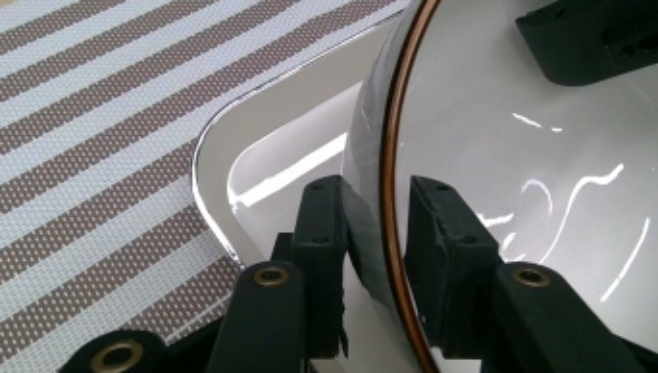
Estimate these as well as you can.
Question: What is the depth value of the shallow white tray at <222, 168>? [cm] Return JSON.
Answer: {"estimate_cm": 14.8}

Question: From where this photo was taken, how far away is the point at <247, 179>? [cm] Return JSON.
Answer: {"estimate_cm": 15.1}

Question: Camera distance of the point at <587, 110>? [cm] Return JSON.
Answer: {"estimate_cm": 12.6}

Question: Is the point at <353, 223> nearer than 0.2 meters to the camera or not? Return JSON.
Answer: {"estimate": true}

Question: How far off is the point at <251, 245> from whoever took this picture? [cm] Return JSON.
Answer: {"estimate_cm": 13.8}

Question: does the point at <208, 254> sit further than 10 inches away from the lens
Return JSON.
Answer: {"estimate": false}

